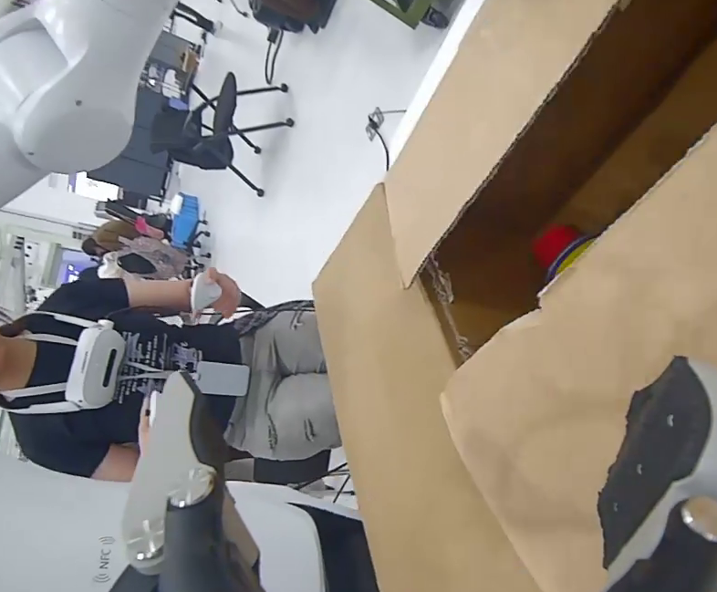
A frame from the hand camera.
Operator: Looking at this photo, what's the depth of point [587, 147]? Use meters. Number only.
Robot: 0.33
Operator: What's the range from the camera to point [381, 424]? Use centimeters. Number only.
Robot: 27
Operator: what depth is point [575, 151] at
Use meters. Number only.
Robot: 0.34
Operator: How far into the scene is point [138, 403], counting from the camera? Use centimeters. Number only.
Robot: 93
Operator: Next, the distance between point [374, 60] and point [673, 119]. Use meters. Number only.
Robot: 2.11
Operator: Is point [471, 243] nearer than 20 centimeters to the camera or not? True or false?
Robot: False.
